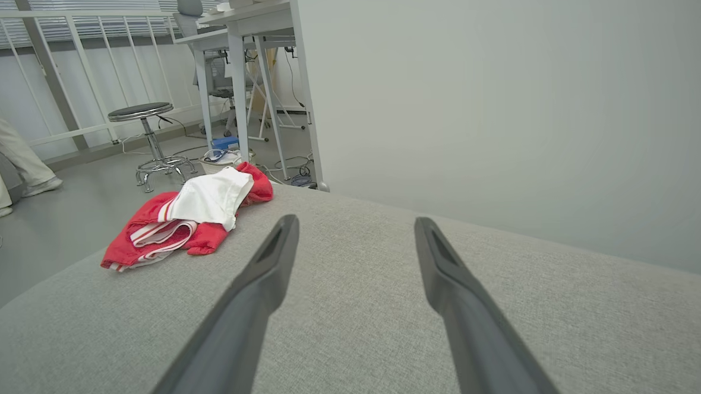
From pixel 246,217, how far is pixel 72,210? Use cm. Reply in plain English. That's roughly 187.6 centimetres.
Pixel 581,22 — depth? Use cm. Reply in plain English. Approximately 41.3 centimetres.
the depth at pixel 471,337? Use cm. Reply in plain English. Pixel 471,337 sits about 6.6 centimetres away.
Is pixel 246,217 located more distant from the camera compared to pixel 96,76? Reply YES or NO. NO
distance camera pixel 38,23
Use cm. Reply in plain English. Somewhere near 196.9 centimetres.
